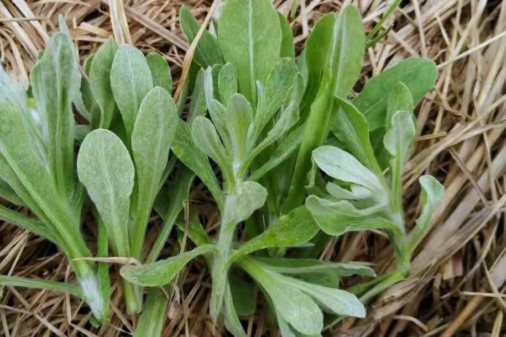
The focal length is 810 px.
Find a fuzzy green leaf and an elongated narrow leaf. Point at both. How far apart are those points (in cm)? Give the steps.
Fuzzy green leaf: pixel (58, 107), depth: about 22.7 cm
Elongated narrow leaf: pixel (327, 95), depth: about 21.2 cm
Difference across the image: about 7.3 cm
Depth difference = 22.7 - 21.2 = 1.5 cm
Straight-line distance = sqrt(difference across the image^2 + depth difference^2) = sqrt(7.3^2 + 1.5^2) = 7.5 cm
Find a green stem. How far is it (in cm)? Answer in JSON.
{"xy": [222, 262], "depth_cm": 22.0}
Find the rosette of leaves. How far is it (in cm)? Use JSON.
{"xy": [274, 157], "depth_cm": 22.5}
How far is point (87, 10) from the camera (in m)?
0.265
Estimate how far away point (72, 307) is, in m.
0.238
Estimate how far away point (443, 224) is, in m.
0.245
